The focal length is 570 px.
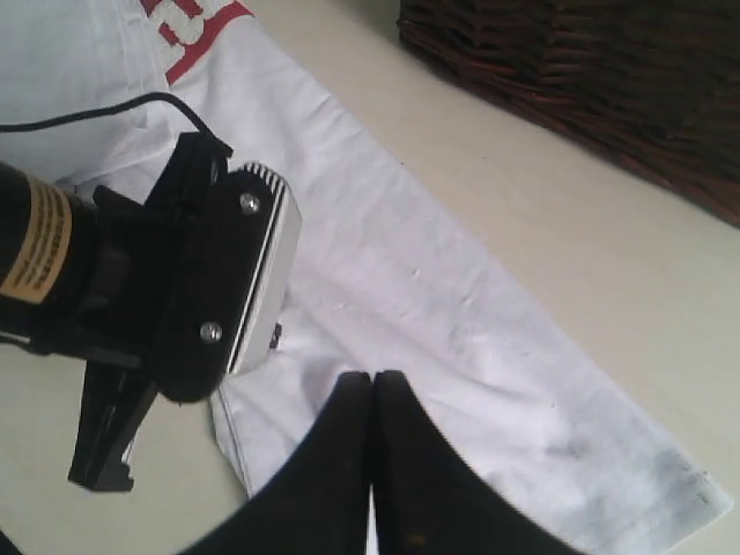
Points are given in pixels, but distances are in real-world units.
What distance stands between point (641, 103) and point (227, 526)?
308 millimetres

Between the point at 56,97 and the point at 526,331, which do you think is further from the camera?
the point at 56,97

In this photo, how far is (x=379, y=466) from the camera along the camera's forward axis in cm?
9.4

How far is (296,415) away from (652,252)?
23.1 centimetres

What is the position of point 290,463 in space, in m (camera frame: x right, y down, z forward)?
(-0.011, 0.030, 0.082)

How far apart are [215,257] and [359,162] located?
21.5 cm

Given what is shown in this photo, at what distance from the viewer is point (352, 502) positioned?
0.072 meters

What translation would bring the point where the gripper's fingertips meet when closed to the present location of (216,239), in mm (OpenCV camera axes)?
(-47, -39, 52)

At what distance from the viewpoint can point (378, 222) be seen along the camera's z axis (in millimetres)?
359

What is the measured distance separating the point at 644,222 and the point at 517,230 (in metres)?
0.076

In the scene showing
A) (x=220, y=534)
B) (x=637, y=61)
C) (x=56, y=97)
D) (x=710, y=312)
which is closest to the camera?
(x=220, y=534)

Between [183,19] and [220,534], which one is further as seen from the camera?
[183,19]

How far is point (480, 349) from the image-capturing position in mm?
329

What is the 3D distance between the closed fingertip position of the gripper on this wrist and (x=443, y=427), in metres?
0.205

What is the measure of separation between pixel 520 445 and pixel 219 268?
0.695ft

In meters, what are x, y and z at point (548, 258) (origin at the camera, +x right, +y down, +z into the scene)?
(0.110, 0.001, 0.348)

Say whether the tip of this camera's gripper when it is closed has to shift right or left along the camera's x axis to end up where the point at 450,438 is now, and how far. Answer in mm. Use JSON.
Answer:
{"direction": "right", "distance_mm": 43}

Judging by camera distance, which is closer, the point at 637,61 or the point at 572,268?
the point at 637,61

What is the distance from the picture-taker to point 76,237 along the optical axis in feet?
0.535

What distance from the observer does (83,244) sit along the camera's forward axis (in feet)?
0.541

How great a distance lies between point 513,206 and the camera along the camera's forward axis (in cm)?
35.9

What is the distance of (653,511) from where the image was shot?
300 mm

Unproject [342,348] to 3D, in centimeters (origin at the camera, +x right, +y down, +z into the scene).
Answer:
(-1.5, 5.4, 33.2)

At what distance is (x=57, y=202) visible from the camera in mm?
162

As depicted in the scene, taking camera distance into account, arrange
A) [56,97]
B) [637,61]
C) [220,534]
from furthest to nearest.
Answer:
[56,97], [637,61], [220,534]

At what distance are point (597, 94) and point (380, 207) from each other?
14.0 cm

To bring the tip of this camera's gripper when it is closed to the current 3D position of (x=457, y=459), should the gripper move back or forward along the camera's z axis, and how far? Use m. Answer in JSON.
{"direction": "back", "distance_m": 0.037}
